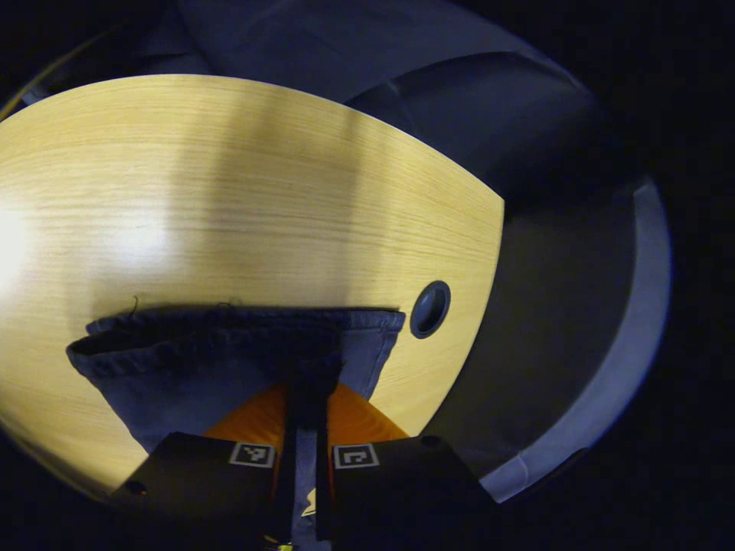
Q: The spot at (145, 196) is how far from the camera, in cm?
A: It's 8.3 cm away.
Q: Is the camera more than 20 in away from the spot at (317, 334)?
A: No.
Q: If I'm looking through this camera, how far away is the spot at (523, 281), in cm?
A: Its depth is about 33.3 cm.
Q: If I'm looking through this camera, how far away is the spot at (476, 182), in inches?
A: The depth is 11.1 in.
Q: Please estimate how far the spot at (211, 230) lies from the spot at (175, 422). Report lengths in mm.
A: About 145 mm.
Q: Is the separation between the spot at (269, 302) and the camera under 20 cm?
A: Yes.
